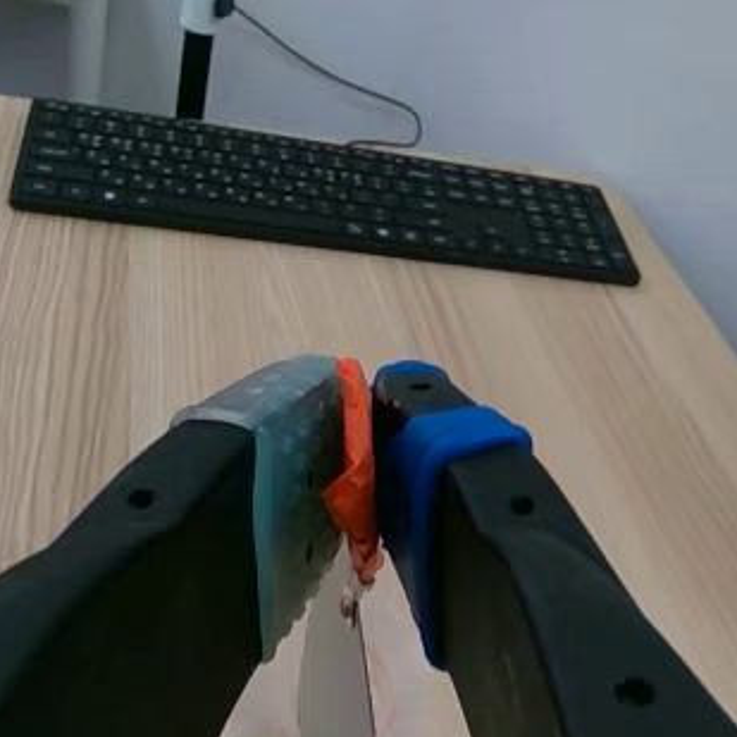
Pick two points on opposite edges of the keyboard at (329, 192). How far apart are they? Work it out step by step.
True size ≈ 41.6 cm
Endpoints: (17, 153), (620, 230)
Apparent size = sqrt((620 - 17)^2 + (230 - 153)^2) = 608 px
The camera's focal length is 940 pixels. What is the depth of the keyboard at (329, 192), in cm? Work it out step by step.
Depth = focal length * true size / apparent size = 940 * 41.6 / 608 = 64.3 cm
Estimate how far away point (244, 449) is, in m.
0.099
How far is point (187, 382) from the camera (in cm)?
47.3
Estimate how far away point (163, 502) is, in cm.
8.7
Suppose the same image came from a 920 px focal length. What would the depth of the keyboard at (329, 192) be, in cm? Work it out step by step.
Depth = focal length * true size / apparent size = 920 * 41.6 / 608 = 62.9 cm
